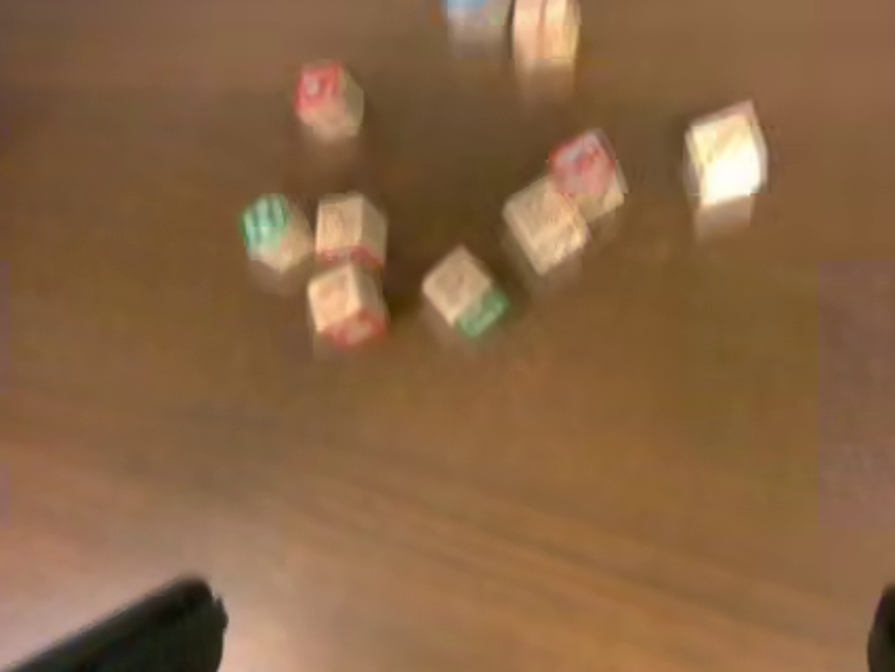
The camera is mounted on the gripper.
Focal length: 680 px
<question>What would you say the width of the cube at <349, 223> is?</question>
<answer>4.0cm</answer>
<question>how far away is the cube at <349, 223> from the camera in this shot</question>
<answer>39.2cm</answer>
